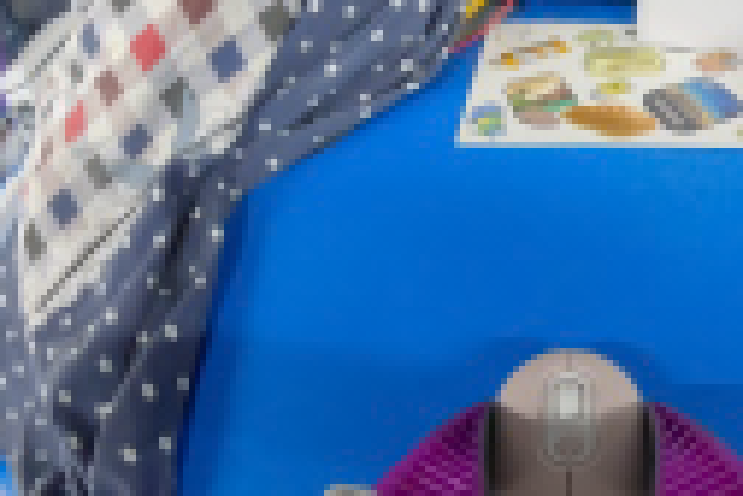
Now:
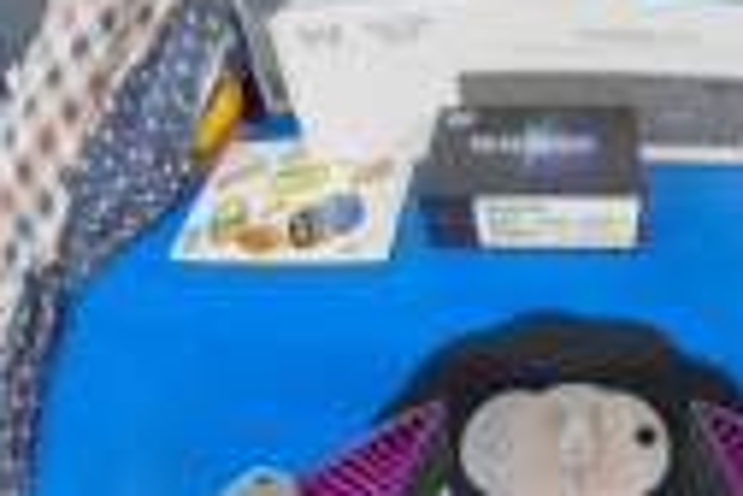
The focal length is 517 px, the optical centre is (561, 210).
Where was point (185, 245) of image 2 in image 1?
[477, 125]
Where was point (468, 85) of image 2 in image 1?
out of view
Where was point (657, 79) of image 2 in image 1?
out of view
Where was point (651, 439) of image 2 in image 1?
out of view
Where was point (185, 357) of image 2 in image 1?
[556, 270]
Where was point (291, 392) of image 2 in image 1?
out of view
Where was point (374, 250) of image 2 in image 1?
out of view
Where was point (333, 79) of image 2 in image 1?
out of view
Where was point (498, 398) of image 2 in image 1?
out of view
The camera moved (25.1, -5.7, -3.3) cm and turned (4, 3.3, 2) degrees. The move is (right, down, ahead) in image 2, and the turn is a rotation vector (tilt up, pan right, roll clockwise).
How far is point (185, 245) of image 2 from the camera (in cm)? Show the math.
Match in image 1: (477, 125)
Lens distortion: too large to triangulate
Depth: about 35.4 cm
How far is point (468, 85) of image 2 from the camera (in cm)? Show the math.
Match in image 1: out of view, so can't triangulate
Depth: about 37.0 cm
